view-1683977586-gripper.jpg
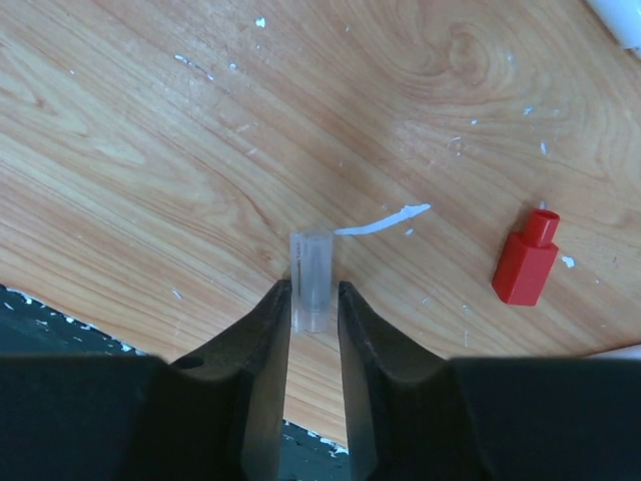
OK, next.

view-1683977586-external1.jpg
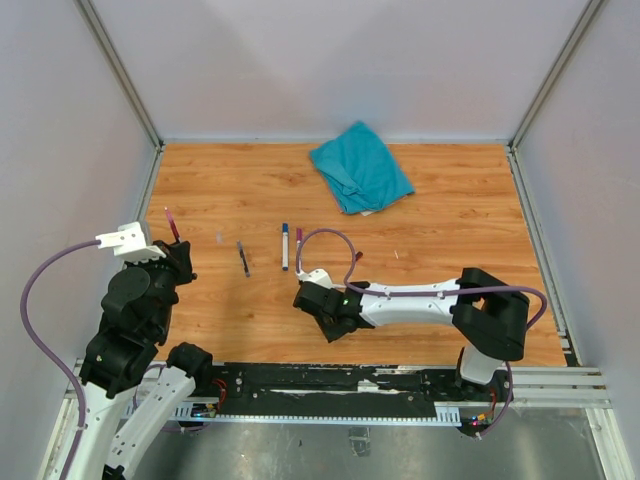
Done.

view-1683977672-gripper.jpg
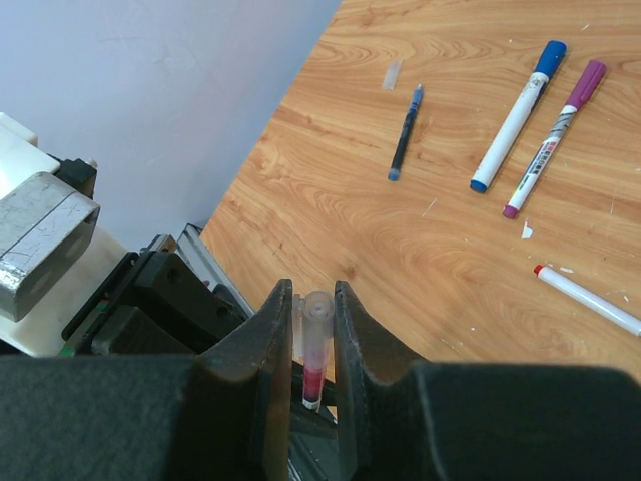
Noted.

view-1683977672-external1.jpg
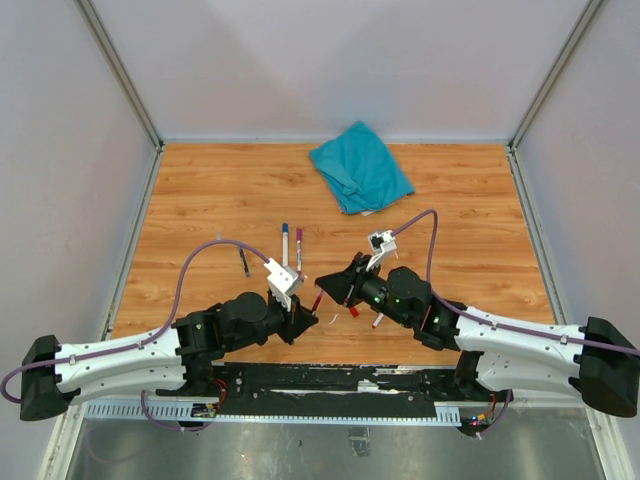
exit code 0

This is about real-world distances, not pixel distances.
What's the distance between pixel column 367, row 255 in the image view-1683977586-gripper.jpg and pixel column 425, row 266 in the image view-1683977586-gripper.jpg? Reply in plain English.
In the real scene, pixel column 367, row 255 in the image view-1683977586-gripper.jpg and pixel column 425, row 266 in the image view-1683977586-gripper.jpg are separated by 2 cm, point to point.
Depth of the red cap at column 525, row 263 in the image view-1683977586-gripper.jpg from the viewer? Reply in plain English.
The red cap at column 525, row 263 in the image view-1683977586-gripper.jpg has a depth from the camera of 13 cm.
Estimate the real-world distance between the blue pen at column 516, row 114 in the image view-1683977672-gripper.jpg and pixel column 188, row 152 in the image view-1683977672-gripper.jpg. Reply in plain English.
The distance separating the blue pen at column 516, row 114 in the image view-1683977672-gripper.jpg and pixel column 188, row 152 in the image view-1683977672-gripper.jpg is roughly 52 cm.
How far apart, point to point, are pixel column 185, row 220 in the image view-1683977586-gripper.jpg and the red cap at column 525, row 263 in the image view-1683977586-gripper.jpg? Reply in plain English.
Straight-line distance, pixel column 185, row 220 in the image view-1683977586-gripper.jpg to the red cap at column 525, row 263 in the image view-1683977586-gripper.jpg: 12 cm.
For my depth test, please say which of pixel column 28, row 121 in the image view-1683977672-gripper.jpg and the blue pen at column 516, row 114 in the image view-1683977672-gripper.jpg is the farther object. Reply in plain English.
Of pixel column 28, row 121 in the image view-1683977672-gripper.jpg and the blue pen at column 516, row 114 in the image view-1683977672-gripper.jpg, the camera is farther from pixel column 28, row 121 in the image view-1683977672-gripper.jpg.
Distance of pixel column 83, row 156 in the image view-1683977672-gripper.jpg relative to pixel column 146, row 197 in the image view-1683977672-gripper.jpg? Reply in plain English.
Taking depth into account, pixel column 146, row 197 in the image view-1683977672-gripper.jpg and pixel column 83, row 156 in the image view-1683977672-gripper.jpg are 11 cm apart.
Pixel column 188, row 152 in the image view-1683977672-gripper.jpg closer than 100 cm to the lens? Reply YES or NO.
YES
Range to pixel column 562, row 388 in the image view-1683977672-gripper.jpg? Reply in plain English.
The camera sees pixel column 562, row 388 in the image view-1683977672-gripper.jpg at a depth of 3 cm.
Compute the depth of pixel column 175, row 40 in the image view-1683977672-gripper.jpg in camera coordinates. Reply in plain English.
The estimated depth of pixel column 175, row 40 in the image view-1683977672-gripper.jpg from the camera is 60 cm.
